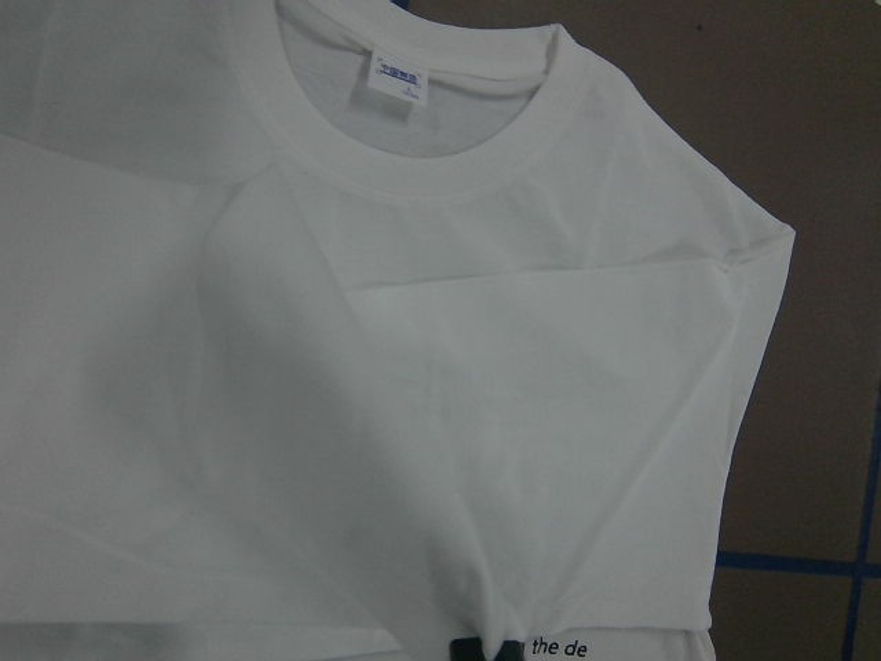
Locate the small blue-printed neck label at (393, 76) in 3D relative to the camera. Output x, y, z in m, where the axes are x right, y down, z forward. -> (-0.024, -0.129, 0.320)
